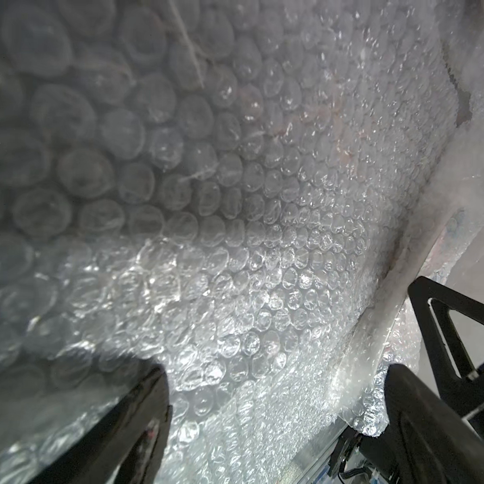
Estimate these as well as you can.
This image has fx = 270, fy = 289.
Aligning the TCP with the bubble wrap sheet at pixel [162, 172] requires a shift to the left.
